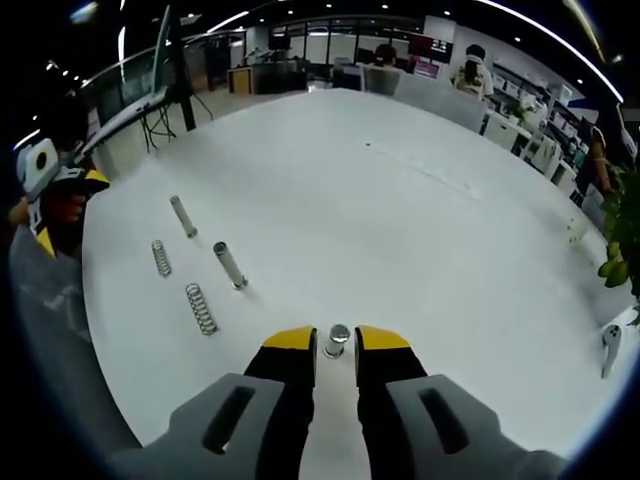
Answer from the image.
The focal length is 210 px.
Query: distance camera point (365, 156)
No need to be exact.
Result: 15 inches from the camera.
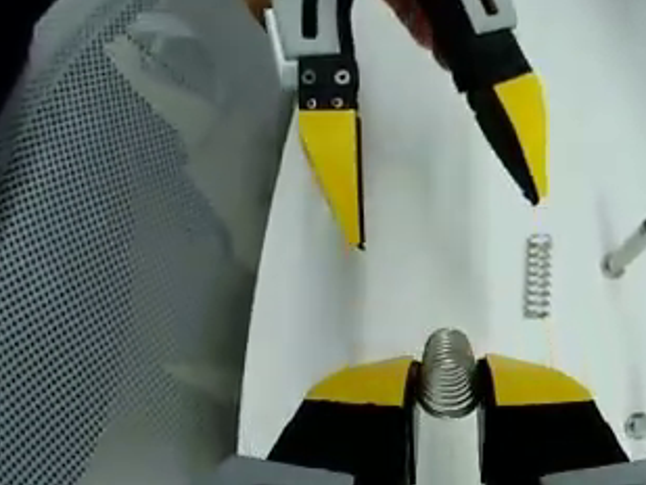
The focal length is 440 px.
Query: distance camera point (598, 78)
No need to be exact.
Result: 12 inches from the camera.
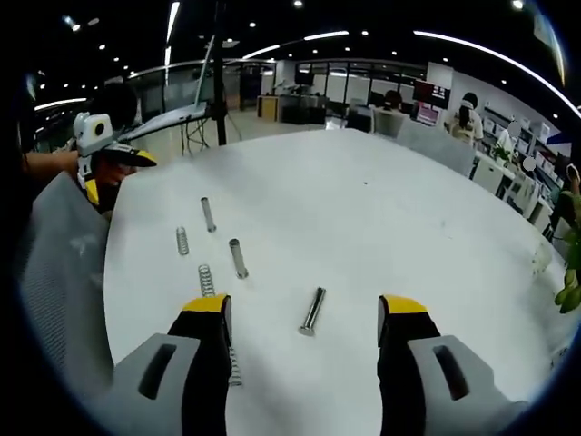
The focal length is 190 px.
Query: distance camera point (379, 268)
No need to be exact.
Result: 10 inches from the camera.
